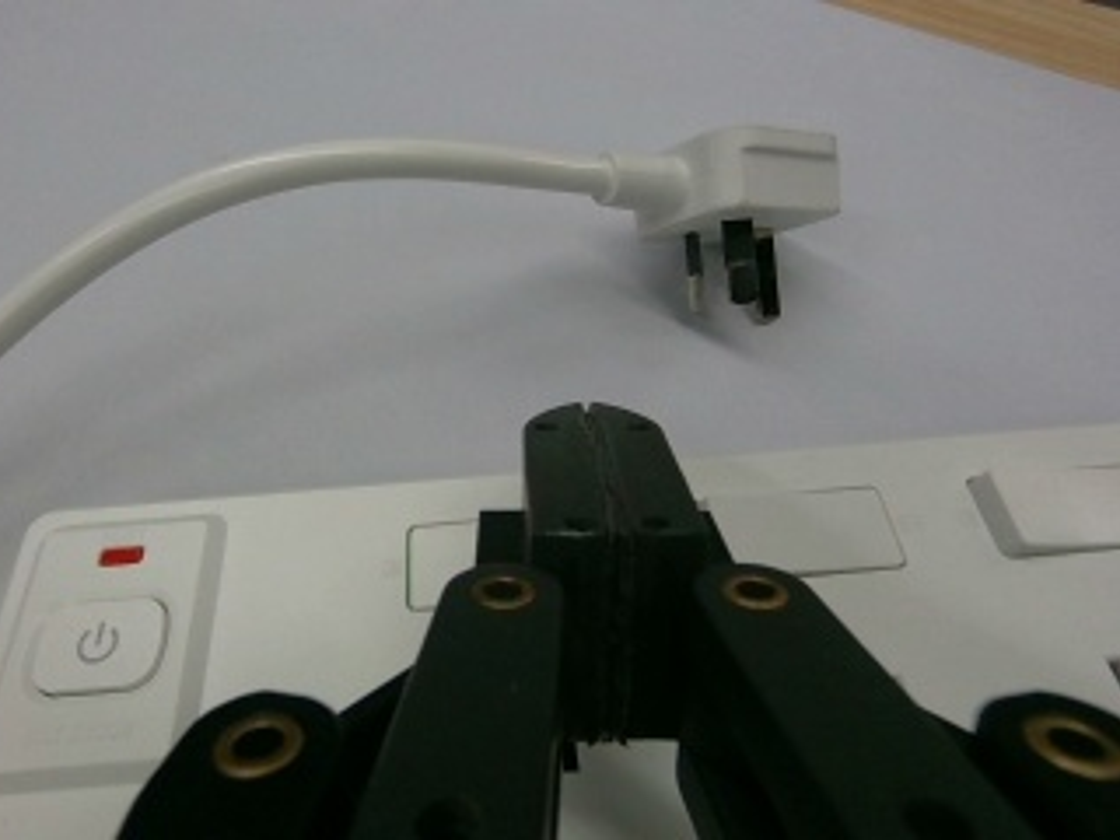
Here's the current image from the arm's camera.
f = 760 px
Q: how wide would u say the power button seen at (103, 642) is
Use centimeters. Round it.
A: roughly 2cm
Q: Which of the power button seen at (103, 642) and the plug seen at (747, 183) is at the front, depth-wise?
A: the power button
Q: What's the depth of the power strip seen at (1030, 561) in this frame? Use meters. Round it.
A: roughly 0.11m
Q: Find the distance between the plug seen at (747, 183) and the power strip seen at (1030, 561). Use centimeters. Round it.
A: roughly 8cm
